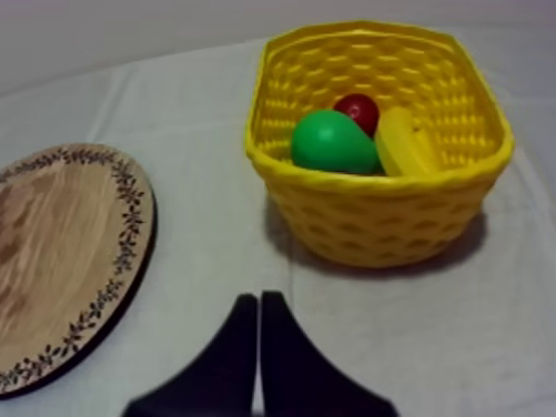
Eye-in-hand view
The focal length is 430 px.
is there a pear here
Yes

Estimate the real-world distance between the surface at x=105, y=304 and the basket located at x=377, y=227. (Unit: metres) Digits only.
0.203

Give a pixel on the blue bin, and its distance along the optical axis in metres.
Not in this picture

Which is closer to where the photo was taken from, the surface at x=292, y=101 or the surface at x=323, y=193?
surface at x=323, y=193

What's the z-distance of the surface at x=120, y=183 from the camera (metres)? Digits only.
0.394

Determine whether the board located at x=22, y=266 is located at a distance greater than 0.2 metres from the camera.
Yes

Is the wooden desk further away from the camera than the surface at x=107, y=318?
No wooden desk in view

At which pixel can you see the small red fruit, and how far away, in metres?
x=360, y=110, 0.385 metres

